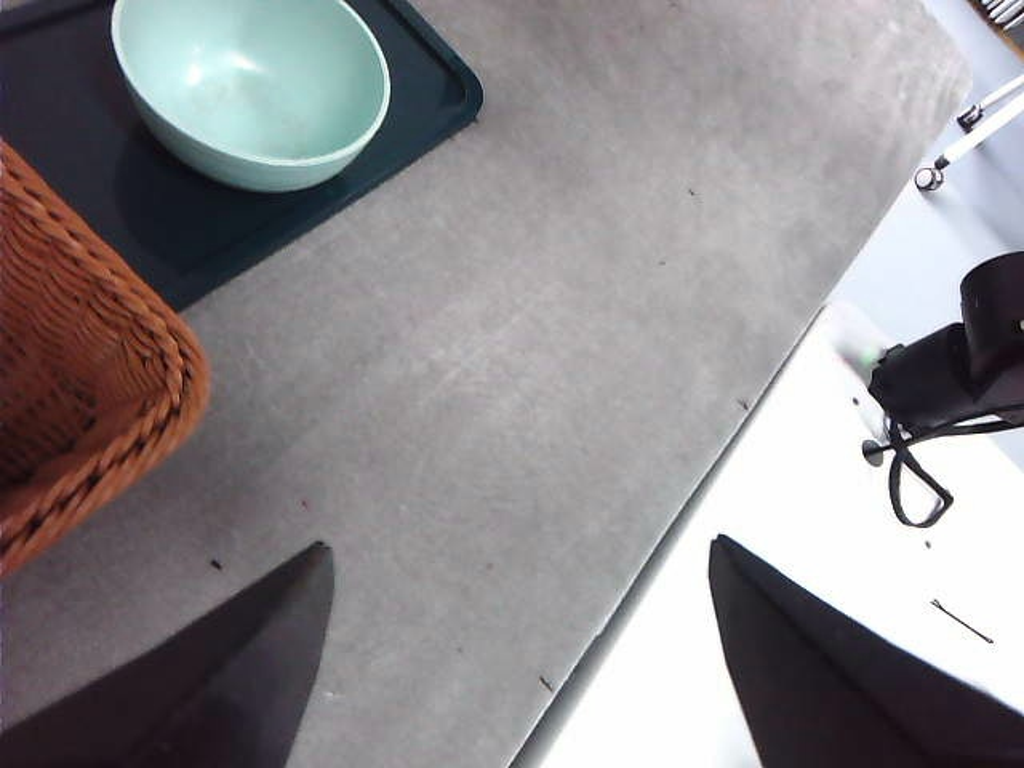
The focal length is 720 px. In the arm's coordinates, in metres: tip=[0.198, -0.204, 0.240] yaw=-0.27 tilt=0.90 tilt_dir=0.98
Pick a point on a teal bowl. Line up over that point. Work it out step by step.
Teal bowl: pixel (264, 92)
Going straight down, the gripper lands at: (332, 681)
Offset right in the picture ≈ -0.073 m
Offset up in the picture ≈ 0.289 m
Picture right, in the arm's axes = (cos(yaw), sin(yaw)) = (cos(-0.27), sin(-0.27)) = (0.964, -0.267)
Picture up, in the arm's axes = (-sin(yaw), cos(yaw)) = (0.267, 0.964)
Move = offset right × picture right + offset up × picture up = -0.073 × (0.964, -0.267) + 0.289 × (0.267, 0.964) = (0.007, 0.298) m
Target = tip + move = (0.198, -0.204) + (0.007, 0.298) = (0.205, 0.094) m
Distance to move = √(0.007² + 0.298²) = 0.298 m
Lined up to begin with (within 0.02 m)? 0.298 ≥ 0.02, so no
